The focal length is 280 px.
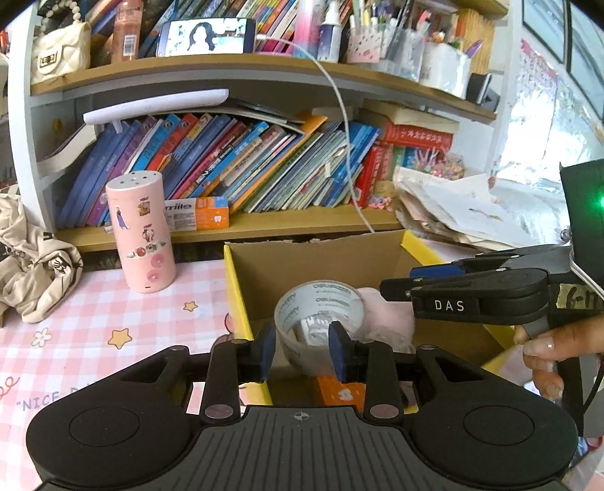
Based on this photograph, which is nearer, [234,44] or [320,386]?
[320,386]

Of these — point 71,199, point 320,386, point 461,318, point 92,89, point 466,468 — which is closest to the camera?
point 466,468

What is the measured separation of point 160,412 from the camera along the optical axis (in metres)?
0.054

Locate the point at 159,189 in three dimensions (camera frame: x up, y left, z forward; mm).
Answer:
(94, 188, 327)

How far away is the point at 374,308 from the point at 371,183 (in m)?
0.361

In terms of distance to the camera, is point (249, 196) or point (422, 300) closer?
point (422, 300)

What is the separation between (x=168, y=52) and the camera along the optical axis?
0.301 meters

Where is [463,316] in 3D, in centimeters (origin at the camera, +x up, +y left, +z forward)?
(-3.1, -9.0, 13.7)

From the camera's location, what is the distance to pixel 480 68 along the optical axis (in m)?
0.434

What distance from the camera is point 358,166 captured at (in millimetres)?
551

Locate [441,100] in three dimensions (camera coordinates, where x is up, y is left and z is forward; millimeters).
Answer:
(312, -268, 434)

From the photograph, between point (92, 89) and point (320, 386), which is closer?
point (320, 386)

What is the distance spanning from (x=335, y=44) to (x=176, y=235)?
40.8cm

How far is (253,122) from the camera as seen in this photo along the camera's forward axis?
0.441 m

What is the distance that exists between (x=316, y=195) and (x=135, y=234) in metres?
0.358

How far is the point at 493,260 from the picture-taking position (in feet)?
0.600

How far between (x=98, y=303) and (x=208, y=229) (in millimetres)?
225

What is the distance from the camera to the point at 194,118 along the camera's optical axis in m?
0.407

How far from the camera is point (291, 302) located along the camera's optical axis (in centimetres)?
26.7

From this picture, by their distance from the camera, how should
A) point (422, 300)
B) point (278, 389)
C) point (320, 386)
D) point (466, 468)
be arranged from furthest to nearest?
point (278, 389) > point (320, 386) > point (422, 300) > point (466, 468)

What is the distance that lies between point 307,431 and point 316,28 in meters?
0.494

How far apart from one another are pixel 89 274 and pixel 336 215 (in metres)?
0.485

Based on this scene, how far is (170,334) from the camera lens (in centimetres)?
31.9
